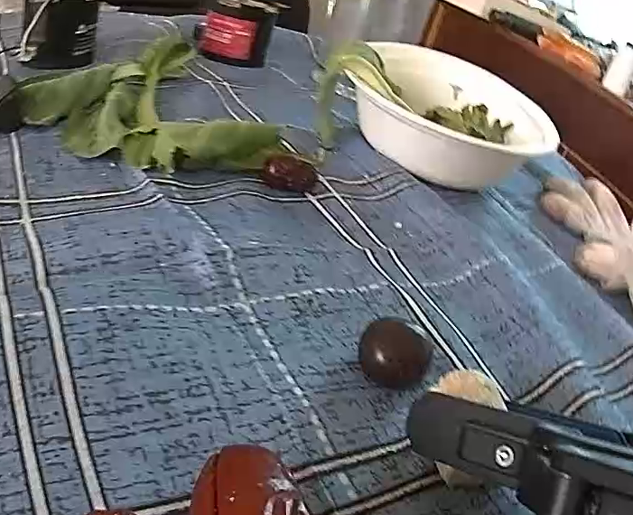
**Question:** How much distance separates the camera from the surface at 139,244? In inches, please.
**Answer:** 8.0 in

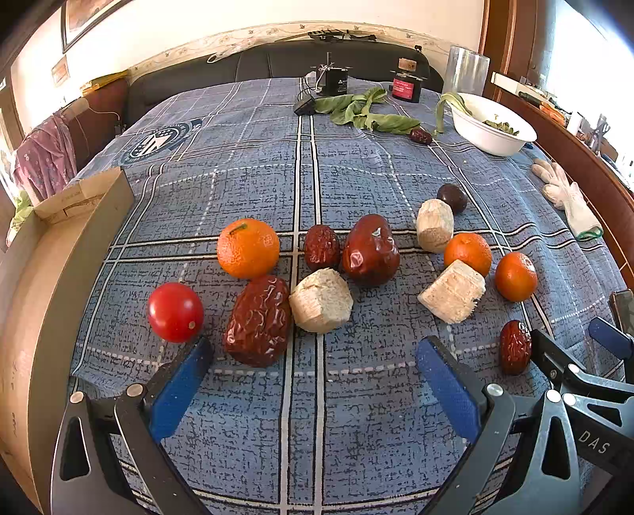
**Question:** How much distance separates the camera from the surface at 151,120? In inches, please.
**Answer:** 13.6 in

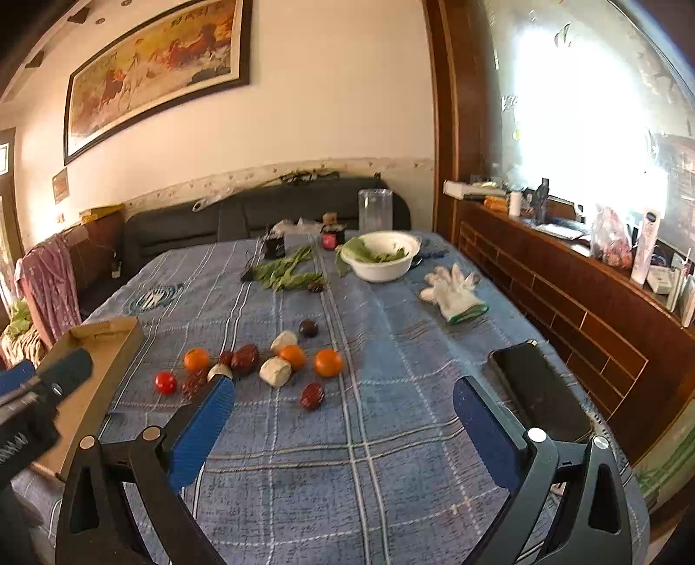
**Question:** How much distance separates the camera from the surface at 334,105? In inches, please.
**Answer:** 52.0 in

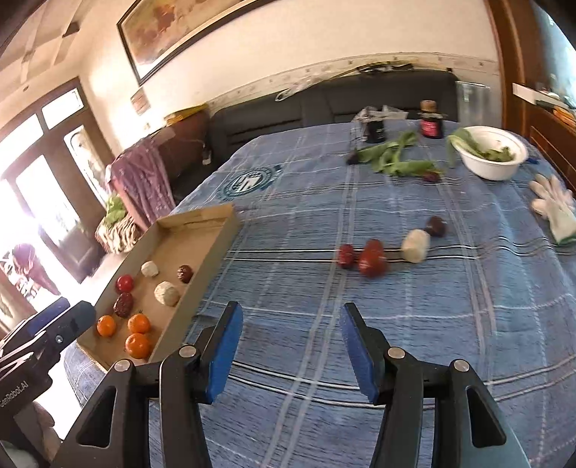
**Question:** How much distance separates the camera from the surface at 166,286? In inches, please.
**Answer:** 10.4 in

